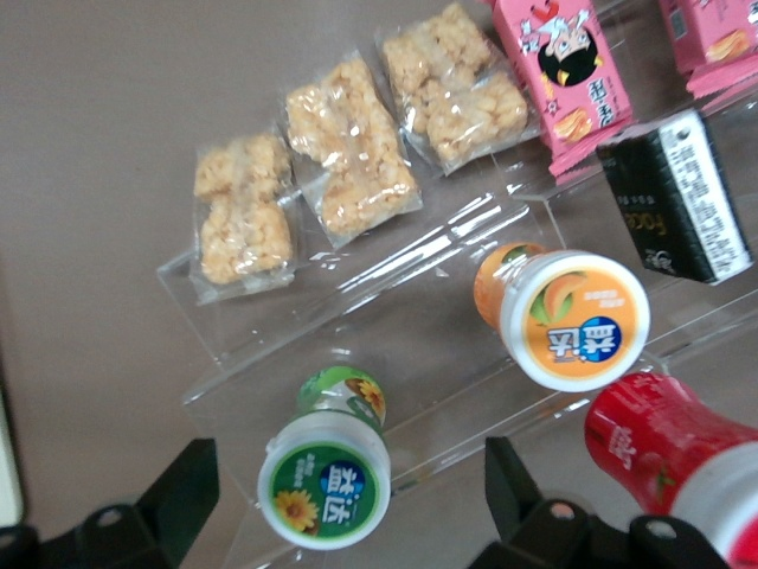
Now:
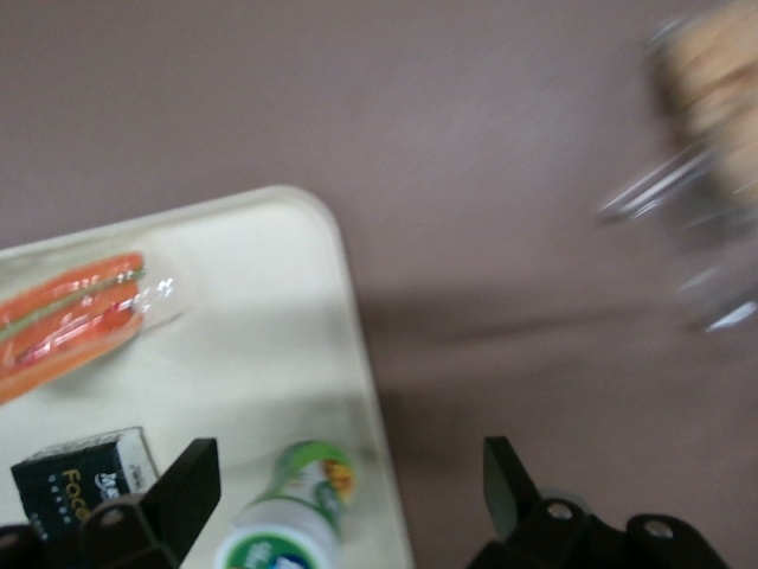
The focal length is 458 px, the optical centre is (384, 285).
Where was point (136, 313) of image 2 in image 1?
out of view
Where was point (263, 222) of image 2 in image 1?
out of view
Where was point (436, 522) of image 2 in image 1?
[46, 479]
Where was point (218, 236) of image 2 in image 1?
out of view
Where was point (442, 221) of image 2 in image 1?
[54, 257]
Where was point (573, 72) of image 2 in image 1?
[148, 165]
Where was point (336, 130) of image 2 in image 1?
out of view
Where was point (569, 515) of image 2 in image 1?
on the gripper
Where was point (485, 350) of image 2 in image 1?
[83, 354]
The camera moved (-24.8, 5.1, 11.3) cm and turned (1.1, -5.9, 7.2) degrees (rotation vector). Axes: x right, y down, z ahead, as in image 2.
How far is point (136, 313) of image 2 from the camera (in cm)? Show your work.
Same point in image 1: out of view, so can't triangulate
Estimated depth: about 27.1 cm
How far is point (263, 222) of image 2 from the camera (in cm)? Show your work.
Same point in image 1: out of view, so can't triangulate
Estimated depth: about 26.4 cm
